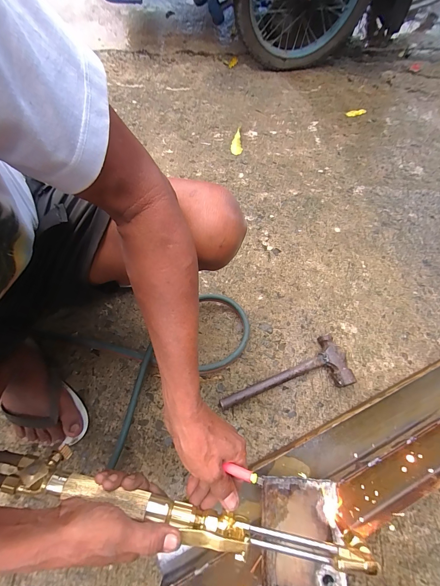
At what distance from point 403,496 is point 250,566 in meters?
0.27

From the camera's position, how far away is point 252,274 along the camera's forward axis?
0.64m

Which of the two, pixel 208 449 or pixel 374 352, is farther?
pixel 374 352

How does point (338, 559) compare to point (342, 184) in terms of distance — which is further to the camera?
point (342, 184)

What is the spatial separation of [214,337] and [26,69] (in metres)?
0.48

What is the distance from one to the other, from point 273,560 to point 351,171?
0.96 meters

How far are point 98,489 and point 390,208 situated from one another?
912 millimetres

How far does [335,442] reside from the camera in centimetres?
47.2

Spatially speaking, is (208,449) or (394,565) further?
(394,565)

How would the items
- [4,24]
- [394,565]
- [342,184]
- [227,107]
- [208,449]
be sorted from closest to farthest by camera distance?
[4,24]
[208,449]
[394,565]
[342,184]
[227,107]

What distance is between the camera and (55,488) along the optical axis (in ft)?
0.99

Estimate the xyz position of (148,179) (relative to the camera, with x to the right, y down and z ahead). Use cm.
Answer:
(-6.5, -10.3, 23.2)

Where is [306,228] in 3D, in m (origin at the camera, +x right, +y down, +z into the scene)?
(0.238, -0.178, 0.709)

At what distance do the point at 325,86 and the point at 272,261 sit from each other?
909mm

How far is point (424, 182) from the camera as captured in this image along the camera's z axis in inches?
30.93

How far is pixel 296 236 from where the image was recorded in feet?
2.28

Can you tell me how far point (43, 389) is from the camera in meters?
0.45

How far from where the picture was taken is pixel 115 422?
0.48 m

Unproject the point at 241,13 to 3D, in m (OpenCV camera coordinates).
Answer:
(0.076, -1.013, 0.930)

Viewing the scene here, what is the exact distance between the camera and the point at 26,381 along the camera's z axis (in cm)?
44.6

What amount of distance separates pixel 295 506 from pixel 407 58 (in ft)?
5.36

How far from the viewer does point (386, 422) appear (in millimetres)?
486

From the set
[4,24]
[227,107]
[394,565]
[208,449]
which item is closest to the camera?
[4,24]
